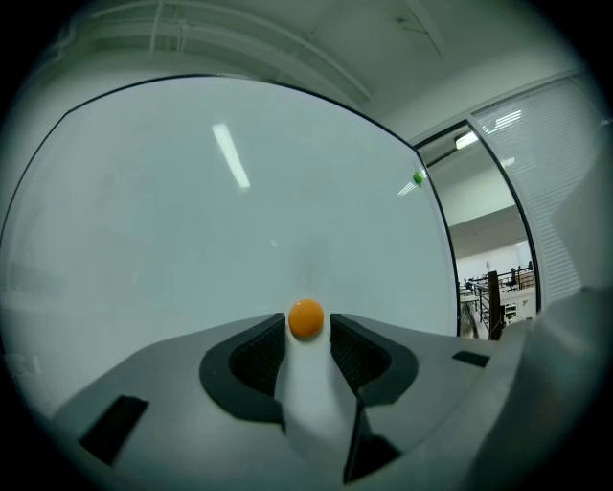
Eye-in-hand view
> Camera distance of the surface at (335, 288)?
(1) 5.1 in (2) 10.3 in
1
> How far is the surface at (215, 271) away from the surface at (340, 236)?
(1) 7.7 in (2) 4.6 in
2
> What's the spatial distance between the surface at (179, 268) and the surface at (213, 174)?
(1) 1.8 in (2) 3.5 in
2
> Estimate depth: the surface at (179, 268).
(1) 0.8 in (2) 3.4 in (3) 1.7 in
2
